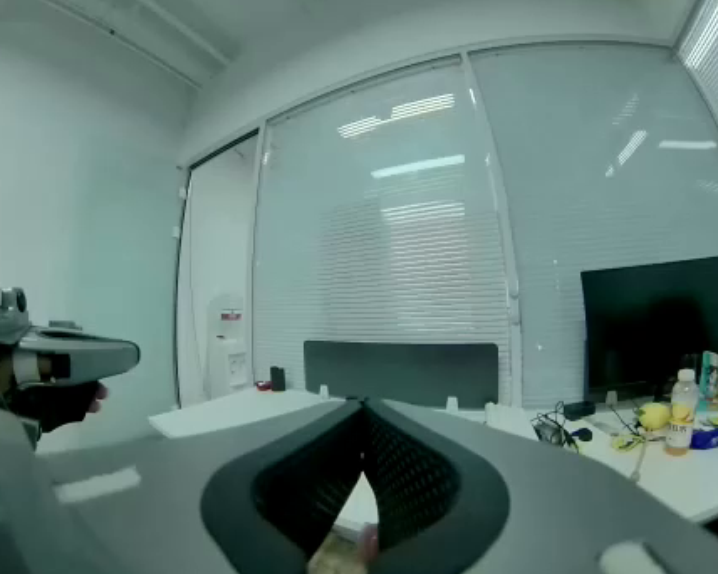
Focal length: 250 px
I want to know how far pixel (477, 146) is from the camera.

0.871 m.

Pick the nearer of pixel (280, 376) and pixel (274, 130).

Pixel (280, 376).

In the actual world, pixel (274, 130) is how far from pixel (292, 166)?

0.372 m.

Give me the range from the camera to pixel (504, 222).

0.816 m.

quick q: pixel (208, 277) farther from cam than pixel (292, 166)?

Yes.

What's the distance between pixel (477, 146) and pixel (504, 222)?

0.337 m.

For this image, determine the depth of pixel (520, 266).

0.790 m.

Next, the distance between pixel (280, 376) and pixel (520, 266).

1.100 m.

